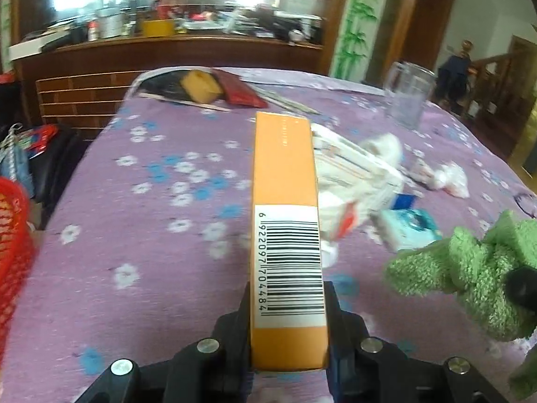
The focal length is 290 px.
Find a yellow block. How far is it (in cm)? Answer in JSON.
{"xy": [288, 311], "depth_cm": 8.6}
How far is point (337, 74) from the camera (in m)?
1.069
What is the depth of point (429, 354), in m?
0.203
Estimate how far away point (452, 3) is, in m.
3.341
